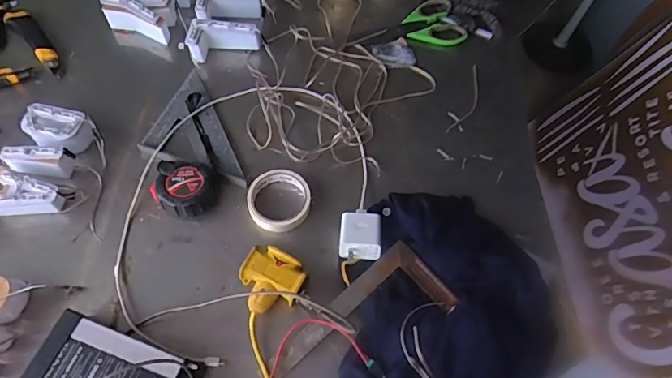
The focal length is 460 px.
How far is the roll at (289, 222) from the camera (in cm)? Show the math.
Edges: (246, 200), (311, 200)
Physical size ≈ 9.5 cm
Size in pixels = 311 − 246 = 65 px
Depth = focal length × physical size / size in pixels = 460 × 9.5 / 65 = 67.2 cm
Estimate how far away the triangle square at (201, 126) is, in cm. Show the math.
Edges: (191, 70), (245, 187)
Physical size ≈ 20.3 cm
Size in pixels = √((245 − 191)² + (187 − 70)²) = 129 px
Depth = focal length × physical size / size in pixels = 460 × 20.3 / 129 = 72.4 cm
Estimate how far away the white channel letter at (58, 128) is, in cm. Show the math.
Edges: (20, 120), (96, 137)
Physical size ≈ 11.6 cm
Size in pixels = √((96 − 20)² + (137 − 120)²) = 78 px
Depth = focal length × physical size / size in pixels = 460 × 11.6 / 78 = 68.4 cm
